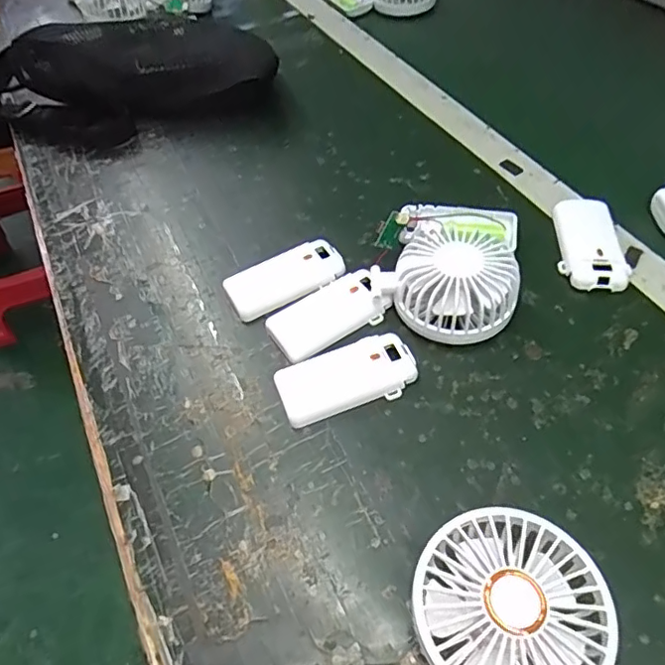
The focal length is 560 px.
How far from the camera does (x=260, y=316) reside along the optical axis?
1.381ft

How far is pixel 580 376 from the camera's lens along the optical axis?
14.79 inches

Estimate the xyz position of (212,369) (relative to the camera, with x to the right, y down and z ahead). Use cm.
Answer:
(-8.6, 2.7, 39.8)

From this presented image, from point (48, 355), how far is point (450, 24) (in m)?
1.250

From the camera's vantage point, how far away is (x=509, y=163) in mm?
531

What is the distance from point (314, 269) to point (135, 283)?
14.9 centimetres

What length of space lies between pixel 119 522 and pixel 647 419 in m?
0.333

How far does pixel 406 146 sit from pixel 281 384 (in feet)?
0.988

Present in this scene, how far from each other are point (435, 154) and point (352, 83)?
0.560ft

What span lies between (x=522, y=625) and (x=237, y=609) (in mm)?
146

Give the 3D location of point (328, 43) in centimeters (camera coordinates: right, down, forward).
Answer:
(-0.6, -37.8, 72.5)

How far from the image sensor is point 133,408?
14.98 inches

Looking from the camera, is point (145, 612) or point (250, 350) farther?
point (250, 350)

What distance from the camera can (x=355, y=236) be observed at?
47.8 centimetres

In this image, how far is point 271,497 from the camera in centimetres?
33.4

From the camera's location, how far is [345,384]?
36.8 cm

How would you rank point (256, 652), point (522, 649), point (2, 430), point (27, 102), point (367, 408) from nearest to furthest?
point (522, 649)
point (256, 652)
point (367, 408)
point (27, 102)
point (2, 430)

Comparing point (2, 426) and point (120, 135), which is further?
point (2, 426)

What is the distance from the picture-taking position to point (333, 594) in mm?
298

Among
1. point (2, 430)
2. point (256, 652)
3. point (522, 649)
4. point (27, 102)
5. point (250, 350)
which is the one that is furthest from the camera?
point (2, 430)

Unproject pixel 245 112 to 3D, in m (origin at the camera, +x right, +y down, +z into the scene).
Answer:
(-0.095, -0.242, 0.610)

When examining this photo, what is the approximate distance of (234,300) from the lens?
42.9cm

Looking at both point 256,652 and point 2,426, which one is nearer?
point 256,652
